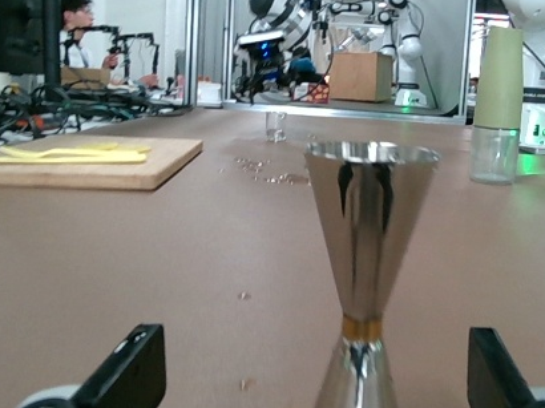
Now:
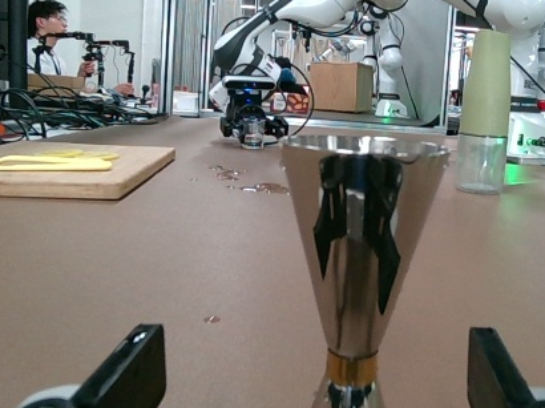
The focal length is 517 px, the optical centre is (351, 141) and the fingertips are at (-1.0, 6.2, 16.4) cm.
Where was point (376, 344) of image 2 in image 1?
[383, 311]
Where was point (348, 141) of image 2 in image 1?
[360, 147]
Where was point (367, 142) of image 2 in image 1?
[374, 148]
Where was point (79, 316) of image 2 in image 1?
[130, 293]
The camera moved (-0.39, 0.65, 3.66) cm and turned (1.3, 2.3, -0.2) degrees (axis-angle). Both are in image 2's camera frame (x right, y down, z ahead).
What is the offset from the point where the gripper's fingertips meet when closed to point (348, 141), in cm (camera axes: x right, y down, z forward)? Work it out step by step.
Match in image 1: (360, 147)
Lens distortion: small
Corrected for the turn = (360, 147) rotated by (-1.3, -2.3, 0.2) degrees = (339, 159)
Shift in y = 159 - 141 = 18 px
Pixels from centre = 159 - 141 = 18 px
Depth = (focal length · move down - pixels from centre · move ahead) / shift = (517 · 0.65 - 18 · 3.66) / 18 = (336.05 - 65.88) / 18 = 270.17 / 18 = 15.0 cm
Right of the camera = (x - centre x) · depth / focal length = (348 - 351) · 15.0 / 517 = -0.1 cm
Down from the camera = (y - centre y) · depth / focal length = (141 - 141) · 15.0 / 517 = 0.0 cm
Offset = (right, down, depth) - fingertips = (-0.1, 0.0, 15.0) - (-1.0, 6.2, 16.4) = (0.9, -6.2, -1.4) cm
Between the fingers? no
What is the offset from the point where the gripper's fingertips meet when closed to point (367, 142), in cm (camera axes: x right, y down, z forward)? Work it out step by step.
Match in image 1: (374, 148)
Lens distortion: small
Corrected for the turn = (374, 148) rotated by (-1.3, -2.3, 0.2) degrees = (353, 160)
Shift in y = 160 - 142 = 18 px
Pixels from centre = 160 - 141 = 19 px
Depth = (focal length · move down - pixels from centre · move ahead) / shift = (517 · 0.65 - 19 · 3.66) / 18 = (336.05 - 69.54) / 18 = 266.51 / 18 = 14.8 cm
Right of the camera = (x - centre x) · depth / focal length = (367 - 351) · 14.8 / 517 = 0.5 cm
Down from the camera = (y - centre y) · depth / focal length = (142 - 141) · 14.8 / 517 = 0.0 cm
Offset = (right, down, depth) - fingertips = (0.5, 0.0, 14.8) - (-1.0, 6.2, 16.4) = (1.5, -6.2, -1.6) cm
Between the fingers? no
